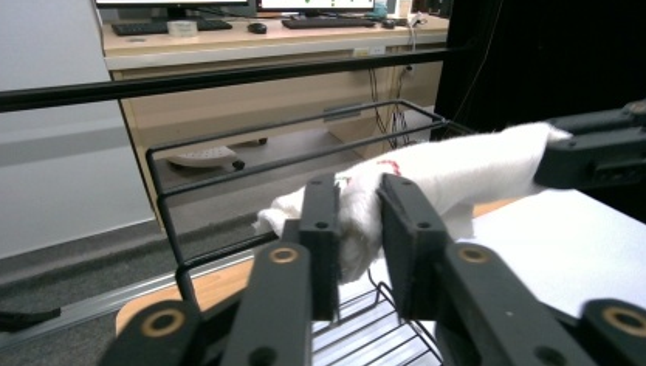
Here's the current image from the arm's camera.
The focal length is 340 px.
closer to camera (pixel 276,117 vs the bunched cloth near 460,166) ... The bunched cloth near 460,166.
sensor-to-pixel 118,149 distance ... 119 centimetres.
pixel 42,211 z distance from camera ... 116 centimetres.
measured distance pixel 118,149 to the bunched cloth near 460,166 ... 132 centimetres.
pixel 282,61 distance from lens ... 134 centimetres.
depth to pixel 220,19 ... 149 centimetres.
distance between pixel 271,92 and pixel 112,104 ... 58 centimetres.
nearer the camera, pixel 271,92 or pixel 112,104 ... Pixel 112,104.
